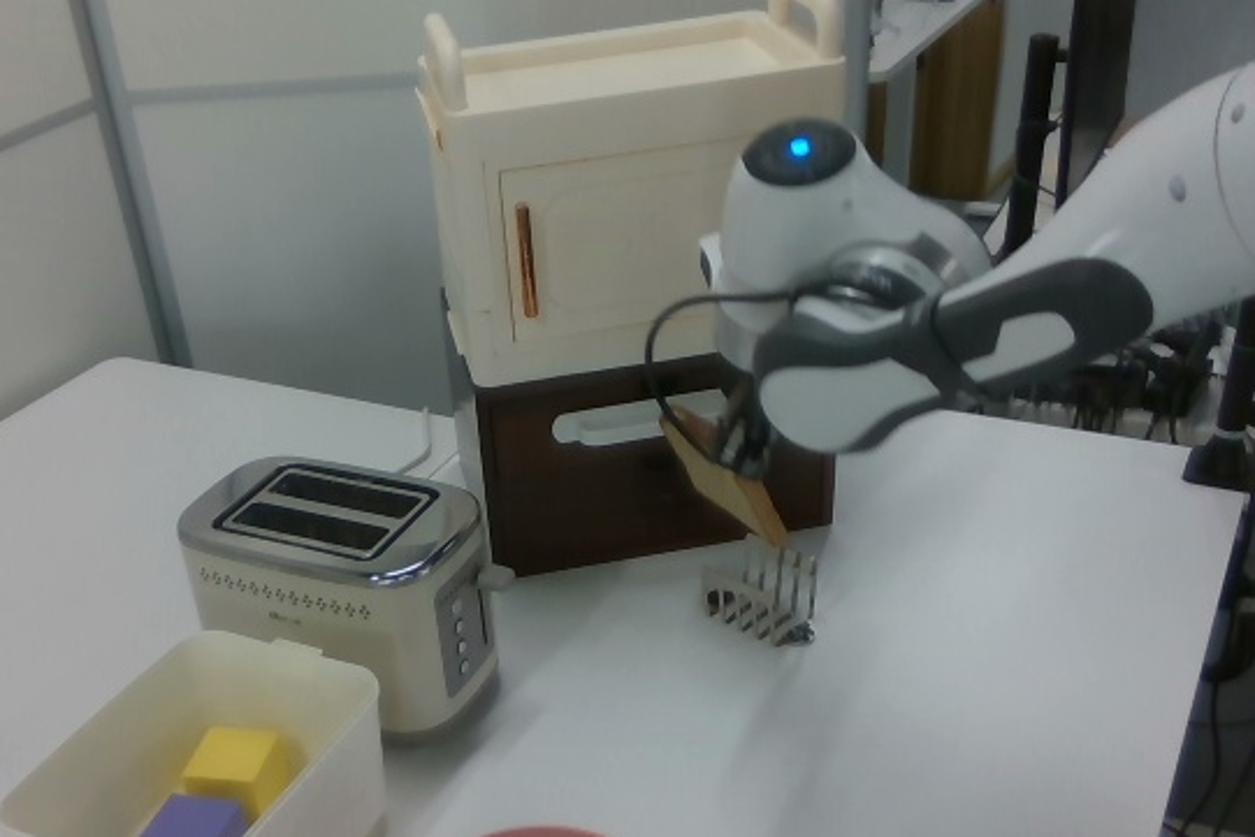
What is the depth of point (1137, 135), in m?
0.72
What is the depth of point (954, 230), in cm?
88.5
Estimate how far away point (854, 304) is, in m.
0.85
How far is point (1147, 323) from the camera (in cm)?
72.1
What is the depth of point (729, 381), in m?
1.06
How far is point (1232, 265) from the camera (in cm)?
68.7
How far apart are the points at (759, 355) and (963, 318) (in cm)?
15.3
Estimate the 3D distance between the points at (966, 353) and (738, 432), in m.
0.32
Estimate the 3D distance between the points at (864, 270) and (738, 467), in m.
0.25
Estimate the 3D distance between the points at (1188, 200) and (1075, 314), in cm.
7.5
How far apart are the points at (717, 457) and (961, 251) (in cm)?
27.0
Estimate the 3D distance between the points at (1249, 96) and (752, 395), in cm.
43.7
